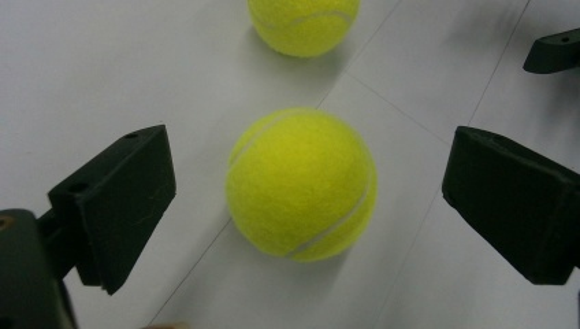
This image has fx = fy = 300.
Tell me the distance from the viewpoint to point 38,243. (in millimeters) ~53 mm.
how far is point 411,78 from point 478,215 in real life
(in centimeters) ~15.9 cm.
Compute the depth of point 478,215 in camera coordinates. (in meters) ~0.080 m.
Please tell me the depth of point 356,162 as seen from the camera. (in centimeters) ~11.3 cm.
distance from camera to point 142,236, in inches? ~3.0 in.
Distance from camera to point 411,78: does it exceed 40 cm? Nope.
